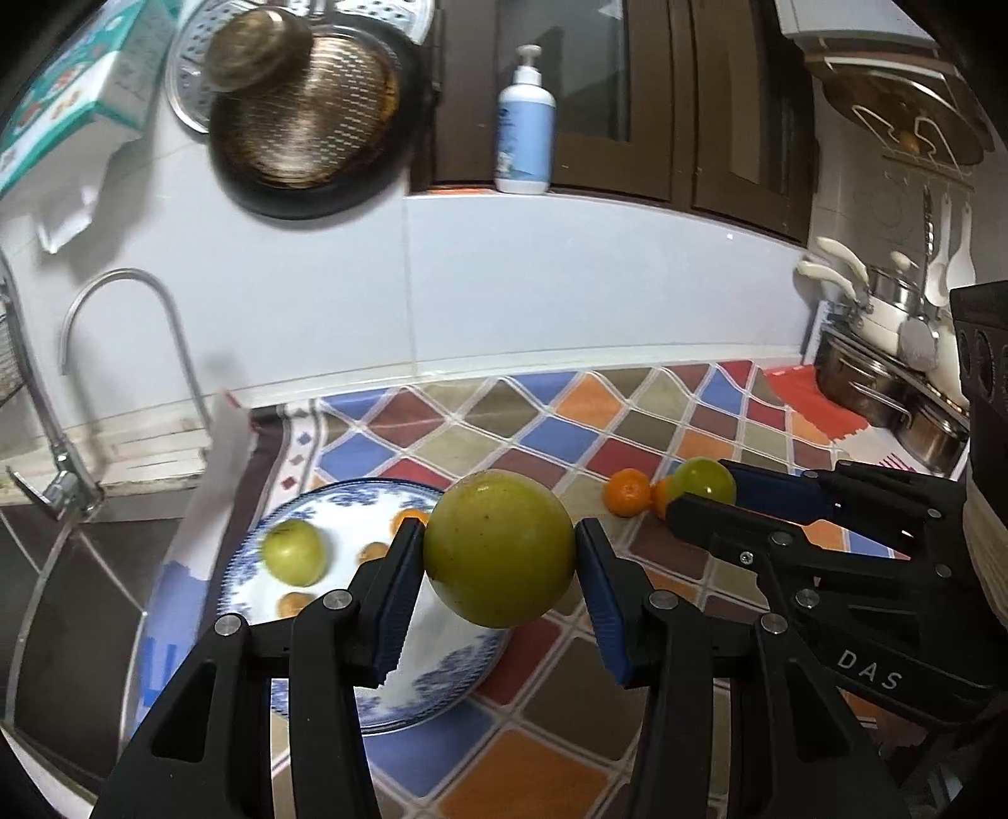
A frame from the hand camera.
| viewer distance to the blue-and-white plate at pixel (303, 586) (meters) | 0.239 |
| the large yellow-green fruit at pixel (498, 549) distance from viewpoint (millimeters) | 101 |
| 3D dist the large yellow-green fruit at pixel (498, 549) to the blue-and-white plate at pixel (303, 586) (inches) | 8.5 |
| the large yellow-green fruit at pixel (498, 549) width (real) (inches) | 1.8 |
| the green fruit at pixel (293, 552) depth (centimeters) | 22.9 |
